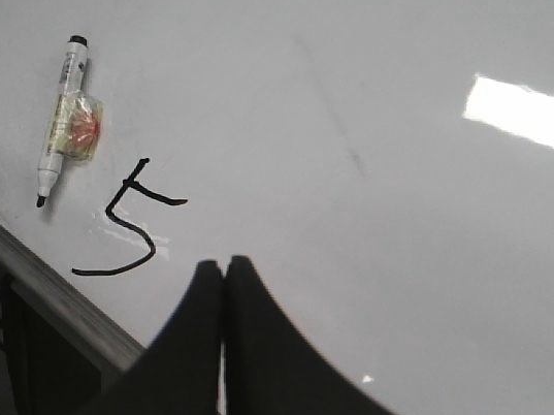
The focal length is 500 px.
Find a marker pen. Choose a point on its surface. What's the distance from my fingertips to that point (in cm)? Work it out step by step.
Where the fingertips would meet: pixel (230, 296), depth ~ 11.7 cm
Marker pen: pixel (57, 134), depth ~ 35.4 cm
Ahead = object depth - fingertip depth = 35.4 - 11.7 = 23.7 cm
Right of the fingertips ~ -12.0 cm
Down from the fingertips ~ -4.9 cm
Total distance = sqrt(ahead**2 + right**2 + down**2) = sqrt(23.7**2 + (-12.0)**2 + (-4.9)**2) = 27.0 cm
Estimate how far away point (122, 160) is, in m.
0.355
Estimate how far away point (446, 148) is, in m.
0.274
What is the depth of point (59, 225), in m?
0.356
